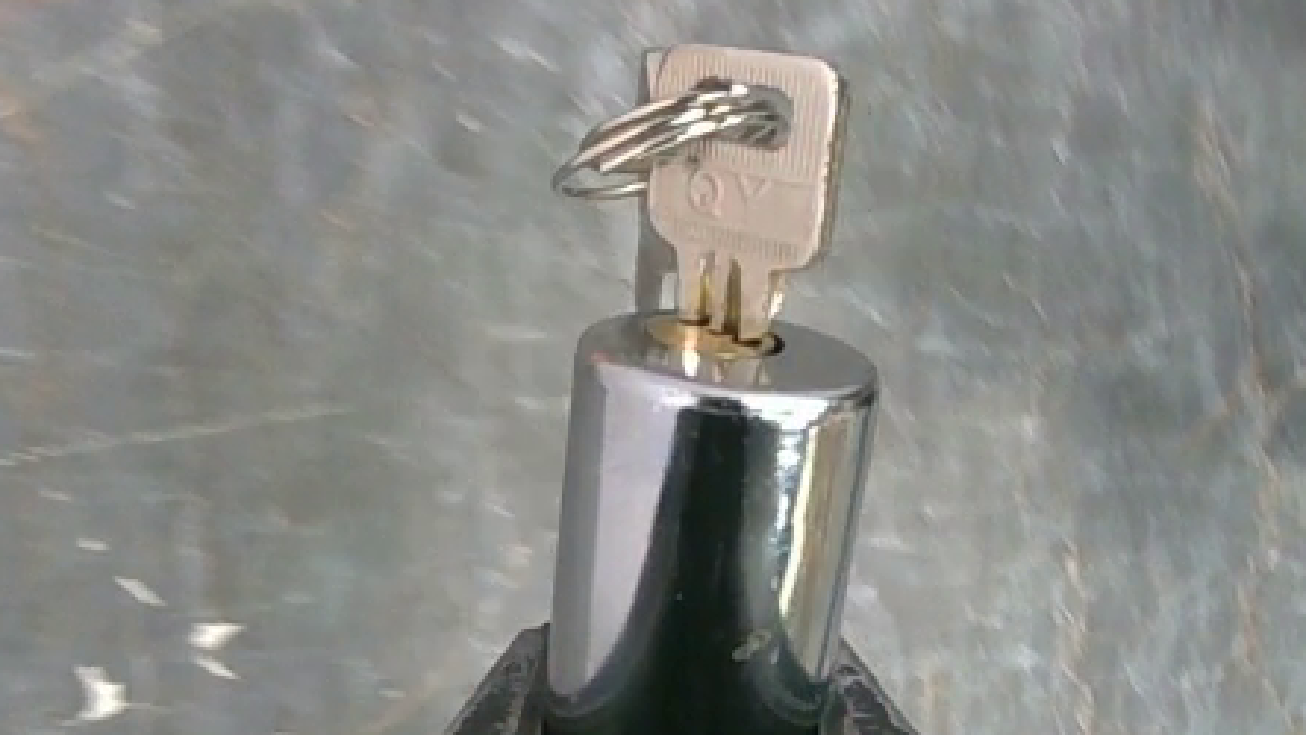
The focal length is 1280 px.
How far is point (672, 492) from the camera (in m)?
0.099
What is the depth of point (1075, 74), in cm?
30.8
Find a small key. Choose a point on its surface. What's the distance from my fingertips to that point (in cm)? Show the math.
Where the fingertips would meet: pixel (682, 654), depth ≈ 14.9 cm
Small key: pixel (736, 198), depth ≈ 10.2 cm
Ahead = object depth - fingertip depth = 10.2 - 14.9 = -4.7 cm
Right of the fingertips ≈ 0.5 cm
Down from the fingertips ≈ -4.2 cm
Straight-line distance = √(ahead² + right² + down²) = √((-4.7)² + 0.5² + (-4.2)²) = 6.3 cm
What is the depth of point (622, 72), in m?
0.285
